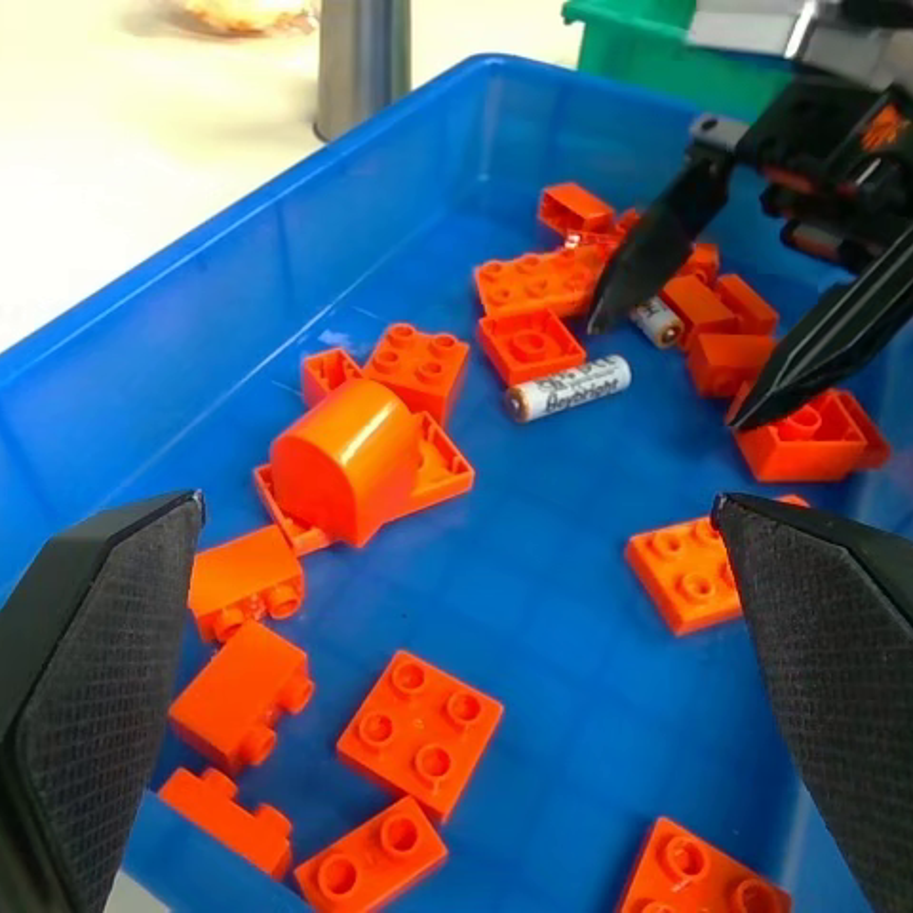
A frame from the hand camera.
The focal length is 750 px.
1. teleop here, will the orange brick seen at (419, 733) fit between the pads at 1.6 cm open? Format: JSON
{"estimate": false}
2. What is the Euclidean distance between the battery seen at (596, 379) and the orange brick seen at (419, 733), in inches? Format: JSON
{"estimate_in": 5.6}
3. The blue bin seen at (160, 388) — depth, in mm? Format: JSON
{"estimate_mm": 234}
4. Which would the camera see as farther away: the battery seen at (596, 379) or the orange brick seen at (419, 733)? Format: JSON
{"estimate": "battery"}
